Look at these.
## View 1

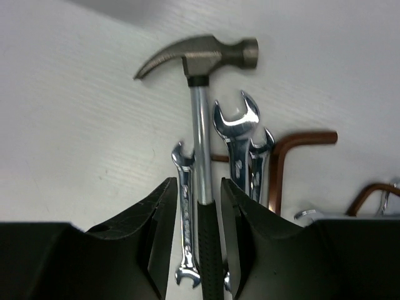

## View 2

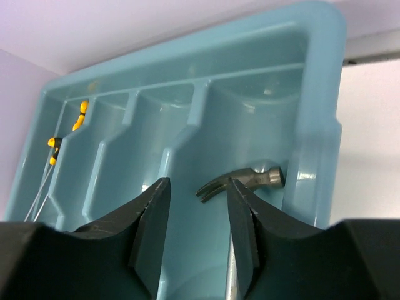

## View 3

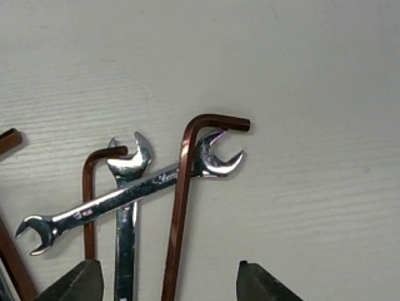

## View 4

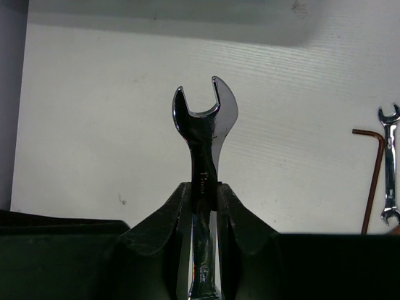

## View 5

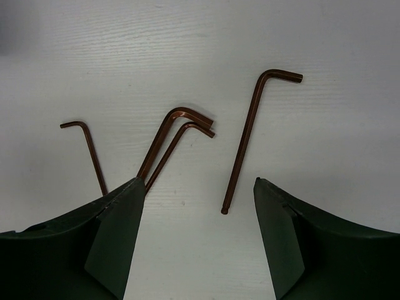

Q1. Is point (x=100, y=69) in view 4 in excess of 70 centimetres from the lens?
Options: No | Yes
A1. No

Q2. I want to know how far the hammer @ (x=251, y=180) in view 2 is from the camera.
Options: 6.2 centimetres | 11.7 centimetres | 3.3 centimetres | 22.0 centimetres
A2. 22.0 centimetres

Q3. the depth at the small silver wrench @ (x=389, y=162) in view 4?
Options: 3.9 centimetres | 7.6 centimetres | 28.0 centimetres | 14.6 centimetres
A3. 28.0 centimetres

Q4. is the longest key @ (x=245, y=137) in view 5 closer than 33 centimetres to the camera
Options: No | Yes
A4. Yes

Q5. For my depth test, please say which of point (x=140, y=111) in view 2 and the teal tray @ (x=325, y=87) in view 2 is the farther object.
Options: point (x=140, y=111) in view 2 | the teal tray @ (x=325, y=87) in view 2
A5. point (x=140, y=111) in view 2

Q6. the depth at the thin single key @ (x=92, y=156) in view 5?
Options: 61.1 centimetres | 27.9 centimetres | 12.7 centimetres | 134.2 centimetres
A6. 27.9 centimetres

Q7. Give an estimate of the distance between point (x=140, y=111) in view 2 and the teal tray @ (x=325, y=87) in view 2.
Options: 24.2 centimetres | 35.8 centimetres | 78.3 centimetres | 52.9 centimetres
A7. 24.2 centimetres

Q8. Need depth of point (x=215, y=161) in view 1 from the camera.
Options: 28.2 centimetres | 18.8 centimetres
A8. 18.8 centimetres

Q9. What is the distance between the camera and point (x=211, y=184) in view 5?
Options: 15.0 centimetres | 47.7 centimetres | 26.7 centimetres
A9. 26.7 centimetres

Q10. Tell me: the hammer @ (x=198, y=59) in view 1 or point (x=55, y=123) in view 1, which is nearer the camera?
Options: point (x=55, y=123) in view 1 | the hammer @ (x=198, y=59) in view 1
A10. the hammer @ (x=198, y=59) in view 1

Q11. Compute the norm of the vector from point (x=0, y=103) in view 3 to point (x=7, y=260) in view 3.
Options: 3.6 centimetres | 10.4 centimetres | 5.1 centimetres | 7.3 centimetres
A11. 10.4 centimetres

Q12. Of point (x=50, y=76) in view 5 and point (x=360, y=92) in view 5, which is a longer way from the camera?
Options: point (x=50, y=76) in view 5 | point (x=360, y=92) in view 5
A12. point (x=50, y=76) in view 5

